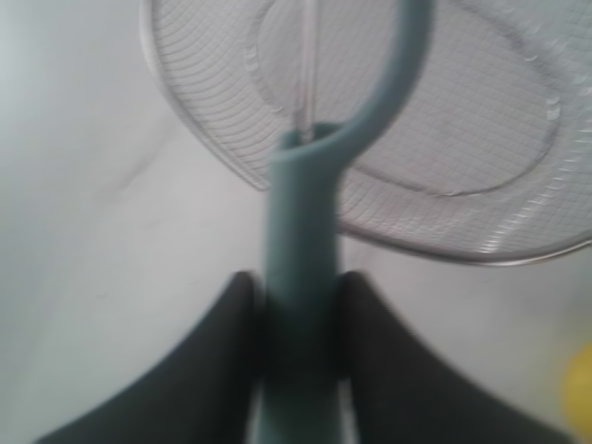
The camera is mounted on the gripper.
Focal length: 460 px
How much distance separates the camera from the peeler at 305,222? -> about 0.109m
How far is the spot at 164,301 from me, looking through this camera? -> about 0.333m
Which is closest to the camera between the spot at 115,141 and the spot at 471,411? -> the spot at 471,411
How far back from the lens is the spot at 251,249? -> about 0.324m
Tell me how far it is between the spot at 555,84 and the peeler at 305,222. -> about 0.259m
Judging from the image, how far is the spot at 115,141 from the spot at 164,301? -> about 0.132m
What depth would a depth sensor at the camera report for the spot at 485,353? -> about 0.278m
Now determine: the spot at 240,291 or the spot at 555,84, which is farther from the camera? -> the spot at 555,84
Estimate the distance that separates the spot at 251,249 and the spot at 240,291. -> about 0.217m
